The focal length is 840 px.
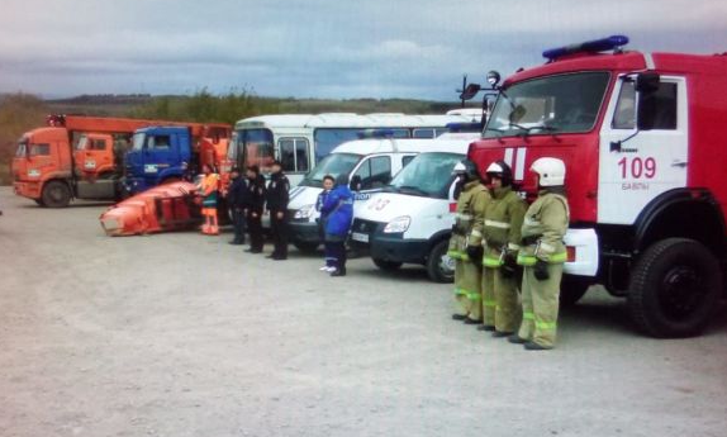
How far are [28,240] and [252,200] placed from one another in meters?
5.89

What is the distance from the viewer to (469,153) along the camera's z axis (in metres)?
9.99

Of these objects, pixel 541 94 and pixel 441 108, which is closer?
pixel 541 94

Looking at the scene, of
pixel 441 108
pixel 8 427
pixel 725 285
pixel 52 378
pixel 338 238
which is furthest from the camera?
pixel 441 108

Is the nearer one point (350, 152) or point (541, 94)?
point (541, 94)

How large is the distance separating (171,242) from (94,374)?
1124 cm

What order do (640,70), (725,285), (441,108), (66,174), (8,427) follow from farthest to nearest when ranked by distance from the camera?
1. (66,174)
2. (441,108)
3. (725,285)
4. (640,70)
5. (8,427)

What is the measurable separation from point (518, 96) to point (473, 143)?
0.81 m

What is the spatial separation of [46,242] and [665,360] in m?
14.1

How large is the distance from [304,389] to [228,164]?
15430mm

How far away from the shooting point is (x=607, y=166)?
26.7 ft

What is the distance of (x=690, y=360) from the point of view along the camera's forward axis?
25.1 feet

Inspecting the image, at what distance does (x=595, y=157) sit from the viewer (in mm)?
8105

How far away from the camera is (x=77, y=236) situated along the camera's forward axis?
19.5 m

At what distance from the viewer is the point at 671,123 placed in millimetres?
8440

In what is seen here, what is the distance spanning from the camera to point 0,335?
28.9 ft

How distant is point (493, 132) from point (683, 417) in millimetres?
4616

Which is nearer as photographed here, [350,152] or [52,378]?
[52,378]

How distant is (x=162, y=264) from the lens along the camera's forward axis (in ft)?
47.6

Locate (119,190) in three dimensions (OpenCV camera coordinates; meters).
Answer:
(-8.74, -1.00, 30.08)

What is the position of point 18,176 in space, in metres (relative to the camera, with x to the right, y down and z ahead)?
(-11.47, -1.39, 27.89)

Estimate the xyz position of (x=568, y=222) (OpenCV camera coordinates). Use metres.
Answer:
(1.93, 0.04, 7.90)

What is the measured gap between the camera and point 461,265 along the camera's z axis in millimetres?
9417
